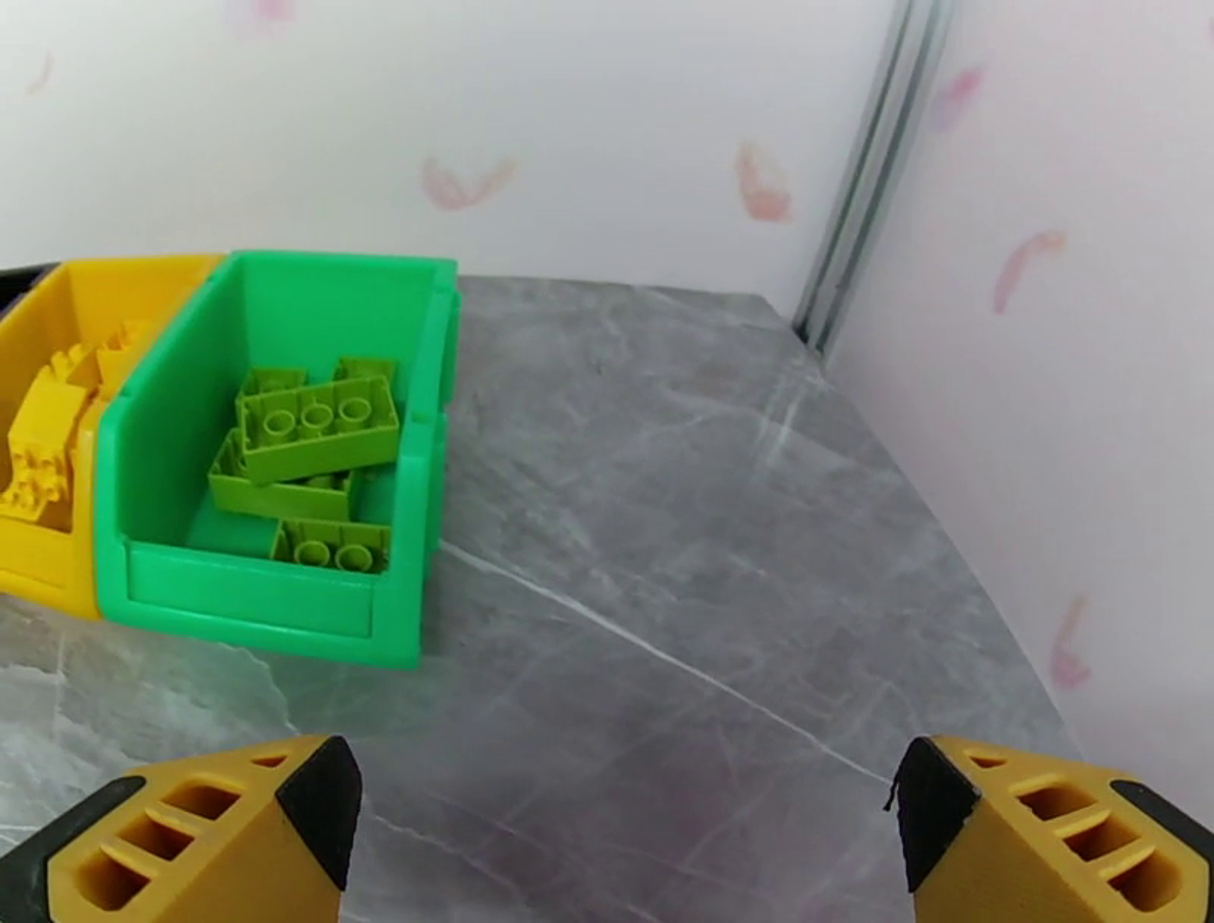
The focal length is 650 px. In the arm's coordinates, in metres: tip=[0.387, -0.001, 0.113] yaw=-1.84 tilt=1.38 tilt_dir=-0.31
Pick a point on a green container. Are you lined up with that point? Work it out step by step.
Green container: at (182, 565)
Spot straight below the gripper: (557, 909)
Error right in the image ≈ -0.132 m
Error up in the image ≈ 0.067 m
Image right, in the arm's axes = (cos(yaw), sin(yaw)) = (cos(-1.84), sin(-1.84)) = (-0.266, -0.964)
Image up, in the arm's axes = (-sin(yaw), cos(yaw)) = (0.964, -0.266)
Move = error right × image right + error up × image up = -0.132 × (-0.266, -0.964) + 0.067 × (0.964, -0.266) = (0.100, 0.109) m
Goal = tip + move = (0.387, -0.001) + (0.100, 0.109) = (0.487, 0.108) m
Distance to move = √(0.100² + 0.109²) = 0.148 m
Lined up (within 0.02 m)? 0.148 ≥ 0.02, so no
